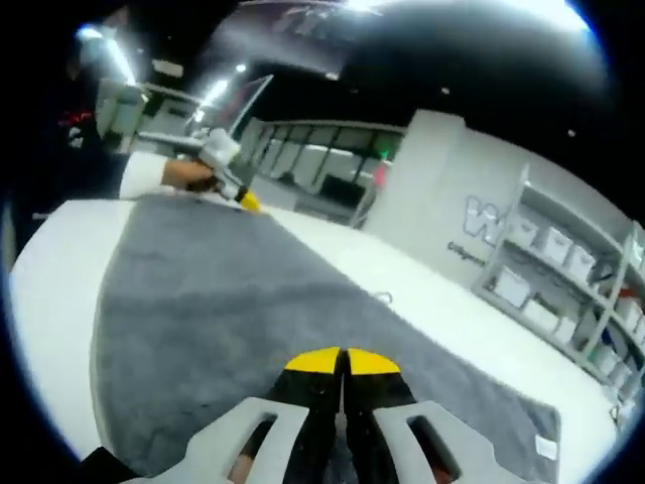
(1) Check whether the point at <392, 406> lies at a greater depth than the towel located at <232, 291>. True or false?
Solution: false
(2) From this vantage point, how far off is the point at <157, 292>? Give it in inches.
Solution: approx. 5.1 in
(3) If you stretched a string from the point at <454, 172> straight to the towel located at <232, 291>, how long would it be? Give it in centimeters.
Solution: approx. 288.0 cm
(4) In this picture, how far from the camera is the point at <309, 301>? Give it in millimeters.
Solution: approx. 233 mm
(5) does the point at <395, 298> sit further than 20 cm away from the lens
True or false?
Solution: true
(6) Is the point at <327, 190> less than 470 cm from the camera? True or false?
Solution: true
